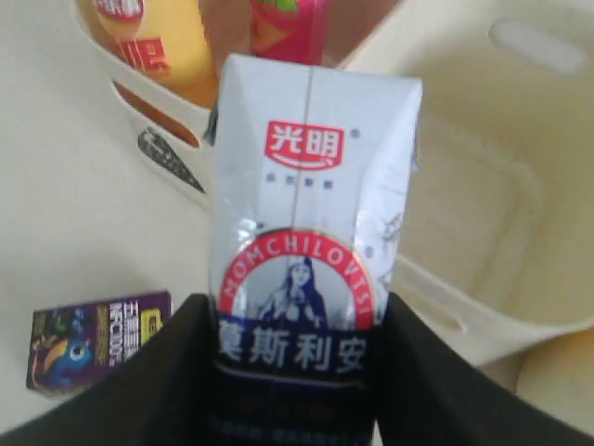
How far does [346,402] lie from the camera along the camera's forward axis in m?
0.070

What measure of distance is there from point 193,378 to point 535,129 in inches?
15.65

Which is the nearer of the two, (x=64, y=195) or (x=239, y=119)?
(x=239, y=119)

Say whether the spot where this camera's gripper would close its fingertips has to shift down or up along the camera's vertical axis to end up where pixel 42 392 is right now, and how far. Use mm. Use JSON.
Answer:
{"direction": "down", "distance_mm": 88}

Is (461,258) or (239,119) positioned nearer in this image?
(239,119)

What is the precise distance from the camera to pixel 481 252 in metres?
0.382

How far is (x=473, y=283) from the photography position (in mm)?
367

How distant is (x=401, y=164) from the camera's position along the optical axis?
0.339 ft

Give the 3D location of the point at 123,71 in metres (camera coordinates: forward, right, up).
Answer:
(0.277, -0.103, 0.079)

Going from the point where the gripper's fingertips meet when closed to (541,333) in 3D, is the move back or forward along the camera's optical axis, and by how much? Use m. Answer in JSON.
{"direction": "forward", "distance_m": 0.090}

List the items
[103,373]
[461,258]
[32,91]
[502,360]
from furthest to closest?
1. [32,91]
2. [461,258]
3. [502,360]
4. [103,373]

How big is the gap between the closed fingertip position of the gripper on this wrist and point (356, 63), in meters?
0.212

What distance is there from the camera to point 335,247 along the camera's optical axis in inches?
3.88

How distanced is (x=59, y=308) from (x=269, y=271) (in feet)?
0.874

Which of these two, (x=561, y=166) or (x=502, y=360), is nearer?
(x=502, y=360)

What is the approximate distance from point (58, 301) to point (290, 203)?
1.019ft

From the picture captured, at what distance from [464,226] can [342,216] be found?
0.324m

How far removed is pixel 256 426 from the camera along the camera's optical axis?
62 millimetres

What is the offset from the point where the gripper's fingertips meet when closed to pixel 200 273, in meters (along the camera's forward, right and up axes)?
(0.242, -0.075, -0.024)

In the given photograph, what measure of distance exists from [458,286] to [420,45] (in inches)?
7.63

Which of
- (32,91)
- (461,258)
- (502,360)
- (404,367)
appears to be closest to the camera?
(404,367)

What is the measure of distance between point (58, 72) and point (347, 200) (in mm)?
460

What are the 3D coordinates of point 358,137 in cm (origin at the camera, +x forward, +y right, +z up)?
(10.2, 1.4, 1.5)

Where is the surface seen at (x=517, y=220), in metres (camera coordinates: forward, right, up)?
(0.399, 0.192, -0.015)

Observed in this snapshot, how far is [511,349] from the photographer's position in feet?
0.806

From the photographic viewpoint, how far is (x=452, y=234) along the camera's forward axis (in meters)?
0.389

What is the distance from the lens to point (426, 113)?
447 millimetres
